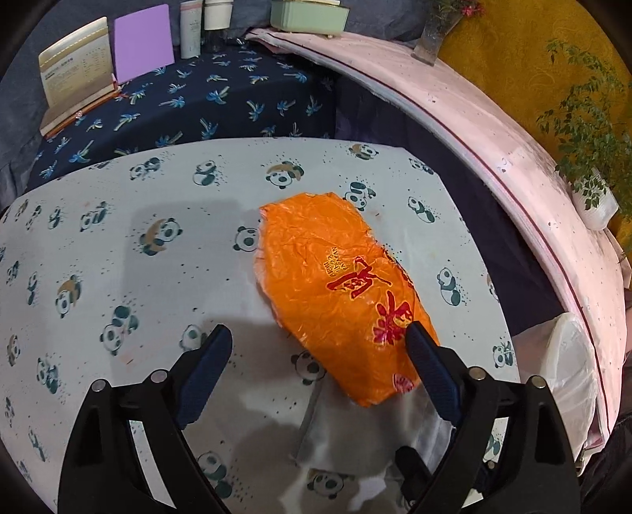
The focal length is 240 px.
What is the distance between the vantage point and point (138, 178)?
0.574ft

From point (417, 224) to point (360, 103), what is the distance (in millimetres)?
451

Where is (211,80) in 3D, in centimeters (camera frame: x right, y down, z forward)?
(-21.0, -34.9, 35.6)

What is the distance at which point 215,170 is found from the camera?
0.19 meters

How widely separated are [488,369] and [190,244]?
25.2 centimetres

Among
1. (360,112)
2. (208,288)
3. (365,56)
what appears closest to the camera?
(208,288)

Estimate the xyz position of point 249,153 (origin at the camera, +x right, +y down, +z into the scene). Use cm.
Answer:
(-6.4, -9.8, 20.9)

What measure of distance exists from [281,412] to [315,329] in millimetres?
57

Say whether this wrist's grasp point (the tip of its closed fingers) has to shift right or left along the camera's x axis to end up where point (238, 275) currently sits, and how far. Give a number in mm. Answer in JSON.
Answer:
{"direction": "left", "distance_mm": 50}

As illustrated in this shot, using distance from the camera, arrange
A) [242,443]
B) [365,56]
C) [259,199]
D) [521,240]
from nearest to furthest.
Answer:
[242,443] → [259,199] → [521,240] → [365,56]

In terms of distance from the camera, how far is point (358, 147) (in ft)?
0.81

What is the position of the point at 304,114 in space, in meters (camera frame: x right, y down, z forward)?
(-0.029, -0.340, 0.510)

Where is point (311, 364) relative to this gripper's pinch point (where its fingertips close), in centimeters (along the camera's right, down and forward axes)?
(-0.3, 2.9, 0.3)

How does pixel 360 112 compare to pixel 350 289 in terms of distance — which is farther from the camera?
pixel 360 112

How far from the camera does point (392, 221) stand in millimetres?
200

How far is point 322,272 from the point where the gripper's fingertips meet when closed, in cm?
2.7

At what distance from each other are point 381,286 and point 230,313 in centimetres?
9.1

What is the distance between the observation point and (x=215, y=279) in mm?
147

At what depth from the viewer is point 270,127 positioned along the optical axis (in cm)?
48.3

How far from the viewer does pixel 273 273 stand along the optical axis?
0.397 ft

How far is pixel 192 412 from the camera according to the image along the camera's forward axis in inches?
2.47

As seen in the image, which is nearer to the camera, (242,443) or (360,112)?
(242,443)

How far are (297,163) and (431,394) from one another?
0.670ft

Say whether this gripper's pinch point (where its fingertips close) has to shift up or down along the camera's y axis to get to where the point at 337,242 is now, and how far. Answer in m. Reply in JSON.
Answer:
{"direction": "up", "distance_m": 0.044}

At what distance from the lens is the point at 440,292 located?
0.575 ft

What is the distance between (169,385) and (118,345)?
0.09 m

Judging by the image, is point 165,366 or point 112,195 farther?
point 112,195
